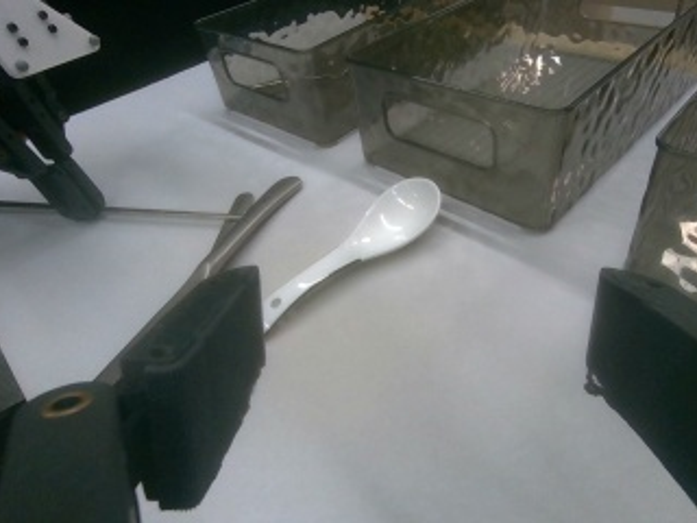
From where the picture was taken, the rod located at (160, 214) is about 343 mm away.
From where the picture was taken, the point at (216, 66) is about 425 mm away.
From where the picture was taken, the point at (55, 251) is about 332 mm away.
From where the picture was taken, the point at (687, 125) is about 208 mm away.
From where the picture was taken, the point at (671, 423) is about 74 mm away.
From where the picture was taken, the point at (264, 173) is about 364 mm away.
